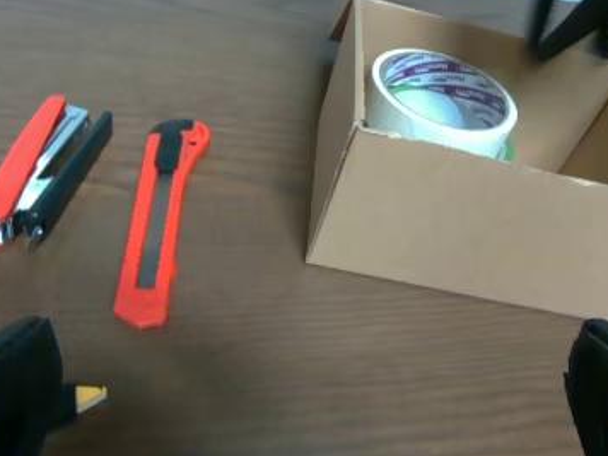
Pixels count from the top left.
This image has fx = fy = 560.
fingertips to the orange-red box cutter at (178, 139) along approach axis: 23.9 cm
hand lateral shift for the orange-red box cutter at (178, 139): 8.1 cm to the left
